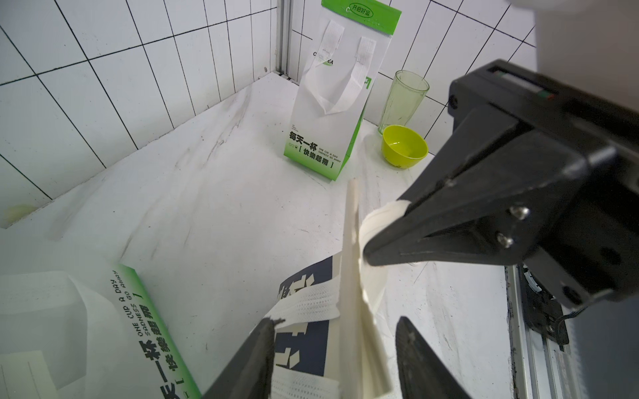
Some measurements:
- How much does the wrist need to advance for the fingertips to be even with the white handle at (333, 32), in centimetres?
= 36.2
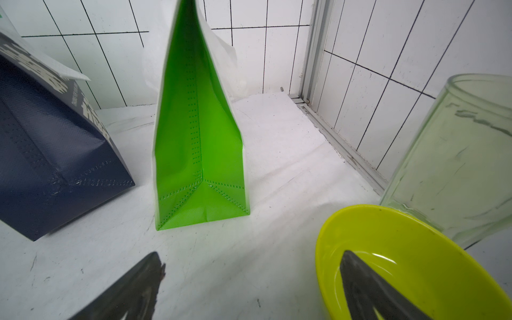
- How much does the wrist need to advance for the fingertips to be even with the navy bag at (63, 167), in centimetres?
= 8.3
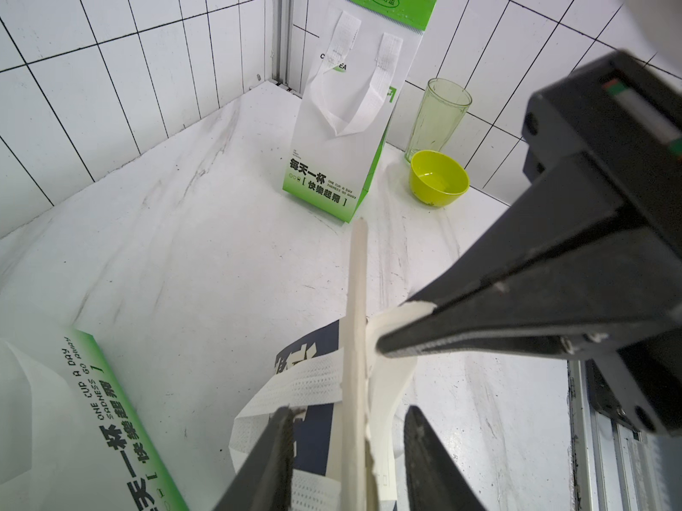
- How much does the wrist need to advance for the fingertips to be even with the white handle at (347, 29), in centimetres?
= 35.9
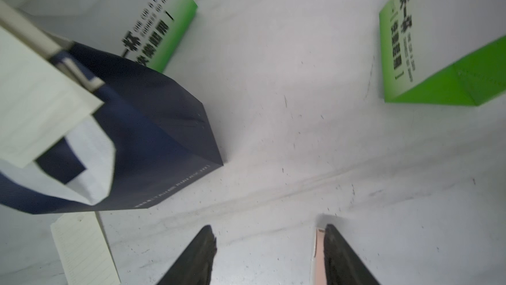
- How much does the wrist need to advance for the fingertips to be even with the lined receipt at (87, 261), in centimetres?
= 9.7
